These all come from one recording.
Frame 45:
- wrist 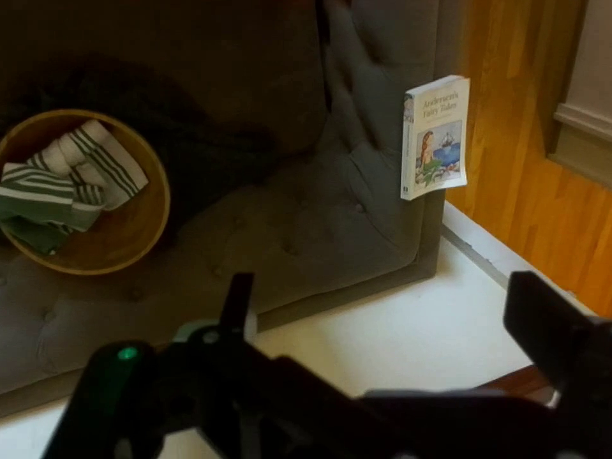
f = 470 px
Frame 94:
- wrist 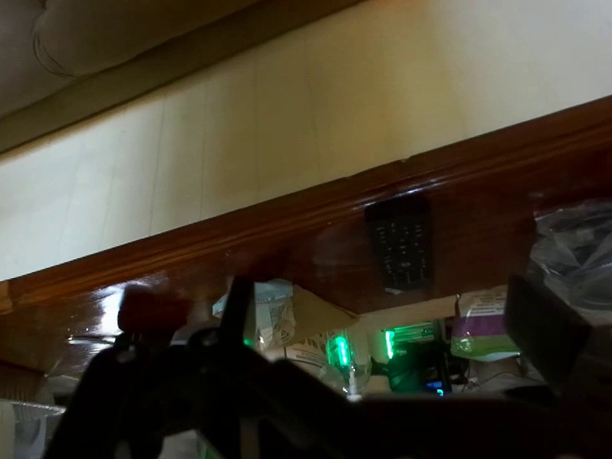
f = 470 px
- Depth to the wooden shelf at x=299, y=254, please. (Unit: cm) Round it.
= 49
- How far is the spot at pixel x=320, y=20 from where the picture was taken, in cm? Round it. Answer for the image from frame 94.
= 69
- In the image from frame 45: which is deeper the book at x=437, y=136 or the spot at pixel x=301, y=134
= spot at pixel x=301, y=134
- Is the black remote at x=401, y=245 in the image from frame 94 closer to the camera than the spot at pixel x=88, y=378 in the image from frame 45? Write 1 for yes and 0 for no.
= 0
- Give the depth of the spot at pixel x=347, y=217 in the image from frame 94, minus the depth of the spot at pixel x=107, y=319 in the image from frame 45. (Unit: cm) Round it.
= -46
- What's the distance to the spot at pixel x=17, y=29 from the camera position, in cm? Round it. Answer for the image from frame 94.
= 71
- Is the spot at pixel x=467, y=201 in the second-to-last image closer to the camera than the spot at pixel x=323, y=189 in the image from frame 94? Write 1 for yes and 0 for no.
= 0
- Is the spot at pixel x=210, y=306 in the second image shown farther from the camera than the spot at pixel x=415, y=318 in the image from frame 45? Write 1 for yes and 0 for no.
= 0
